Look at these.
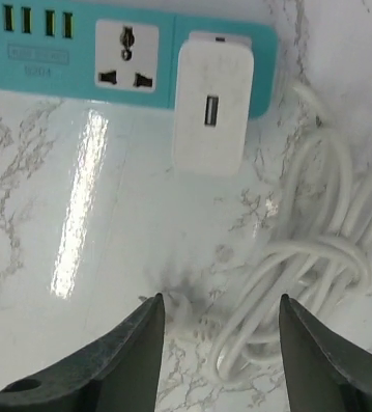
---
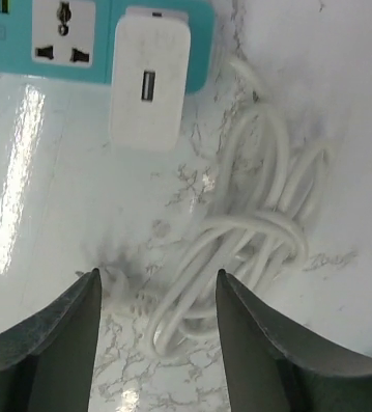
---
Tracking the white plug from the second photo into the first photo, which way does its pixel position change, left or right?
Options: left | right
right
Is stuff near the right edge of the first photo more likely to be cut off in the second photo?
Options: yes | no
no
